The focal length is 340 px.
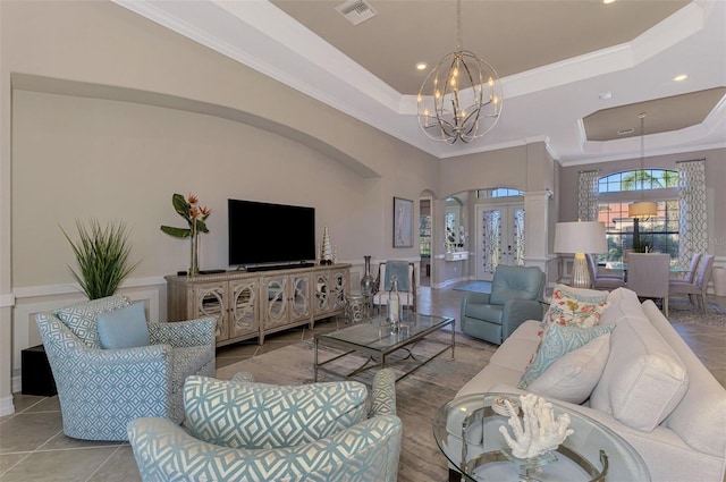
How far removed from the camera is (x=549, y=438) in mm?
1180

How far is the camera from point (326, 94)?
4.69 metres

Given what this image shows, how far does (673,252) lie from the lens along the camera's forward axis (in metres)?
7.80

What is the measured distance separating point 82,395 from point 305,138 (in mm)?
3786

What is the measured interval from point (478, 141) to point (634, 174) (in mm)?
4414

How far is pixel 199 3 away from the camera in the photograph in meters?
2.93

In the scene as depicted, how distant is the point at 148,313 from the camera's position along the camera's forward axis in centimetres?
357

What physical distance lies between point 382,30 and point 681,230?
8169 mm

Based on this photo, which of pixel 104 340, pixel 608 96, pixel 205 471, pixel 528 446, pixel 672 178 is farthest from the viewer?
pixel 672 178

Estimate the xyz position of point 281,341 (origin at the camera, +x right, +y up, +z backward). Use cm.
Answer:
(-100, -125, -420)

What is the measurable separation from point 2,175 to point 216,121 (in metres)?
2.12

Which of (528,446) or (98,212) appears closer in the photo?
(528,446)

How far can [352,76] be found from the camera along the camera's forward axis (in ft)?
14.6

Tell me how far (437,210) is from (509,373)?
623cm

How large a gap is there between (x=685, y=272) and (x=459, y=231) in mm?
4839

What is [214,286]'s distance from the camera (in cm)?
361

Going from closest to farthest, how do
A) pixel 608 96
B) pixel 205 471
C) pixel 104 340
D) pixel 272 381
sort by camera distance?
pixel 205 471
pixel 104 340
pixel 272 381
pixel 608 96

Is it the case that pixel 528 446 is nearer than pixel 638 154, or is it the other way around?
pixel 528 446

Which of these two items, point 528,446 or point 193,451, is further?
point 528,446

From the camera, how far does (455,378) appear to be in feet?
10.0

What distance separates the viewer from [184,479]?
0.73 meters

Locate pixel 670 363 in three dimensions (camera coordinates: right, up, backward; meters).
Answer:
(1.16, -0.46, -1.28)

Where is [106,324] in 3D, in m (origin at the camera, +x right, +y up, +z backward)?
(-1.67, -0.54, -2.20)
